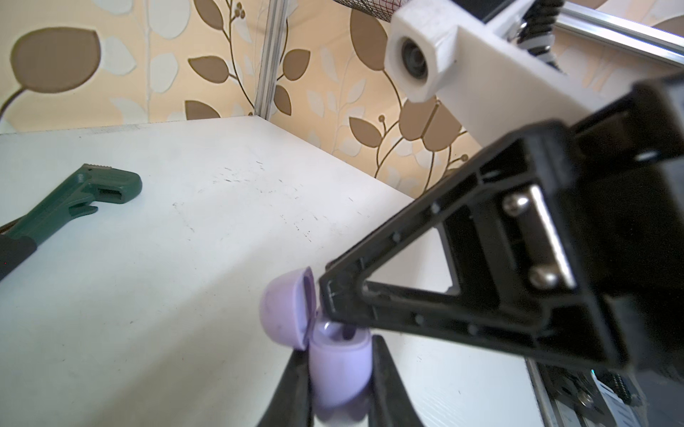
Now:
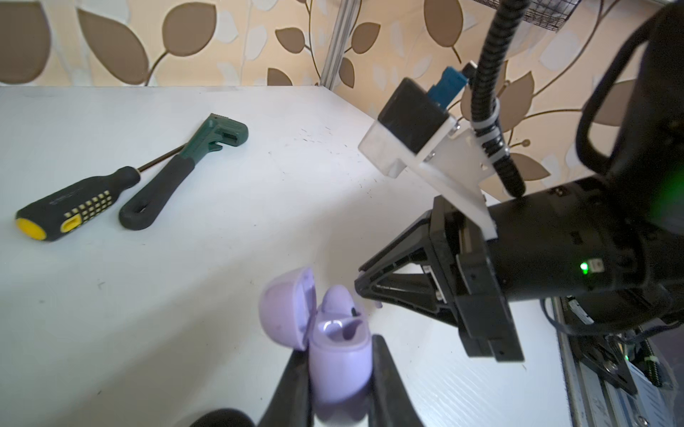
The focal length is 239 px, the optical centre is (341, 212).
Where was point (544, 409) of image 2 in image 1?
out of view
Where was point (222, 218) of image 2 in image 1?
[72, 323]
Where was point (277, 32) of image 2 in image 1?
[191, 61]
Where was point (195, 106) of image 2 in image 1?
[70, 154]
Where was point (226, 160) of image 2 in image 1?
[105, 224]
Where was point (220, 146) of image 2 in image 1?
[94, 208]
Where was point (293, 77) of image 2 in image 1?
[219, 108]
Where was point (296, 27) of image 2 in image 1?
[215, 55]
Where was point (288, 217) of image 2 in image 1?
[190, 296]
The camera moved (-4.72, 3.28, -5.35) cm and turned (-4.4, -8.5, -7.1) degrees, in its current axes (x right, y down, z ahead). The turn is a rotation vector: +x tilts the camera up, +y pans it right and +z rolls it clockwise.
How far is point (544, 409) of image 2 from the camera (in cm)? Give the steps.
Match in image 1: out of view, so can't triangulate
Depth by eye ≈ 24.0 cm
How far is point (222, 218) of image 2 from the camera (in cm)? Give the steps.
Match in image 1: (72, 323)
Lens distortion: small, but non-square pixels can throw off triangulation
Depth by eye ≈ 26.3 cm
